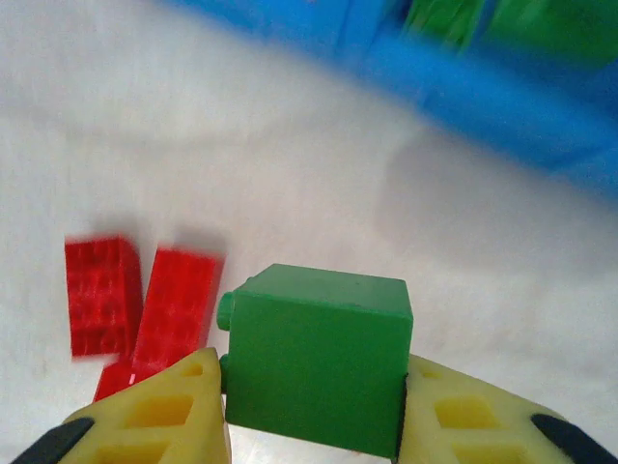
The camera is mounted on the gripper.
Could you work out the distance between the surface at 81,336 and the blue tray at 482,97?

22.3 cm

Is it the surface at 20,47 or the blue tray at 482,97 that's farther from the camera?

the surface at 20,47

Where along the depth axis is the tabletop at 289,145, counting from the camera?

21.3 cm

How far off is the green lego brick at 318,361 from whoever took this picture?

8.3 cm

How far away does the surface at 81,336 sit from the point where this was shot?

19.7 cm

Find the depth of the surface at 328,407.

8.3 cm

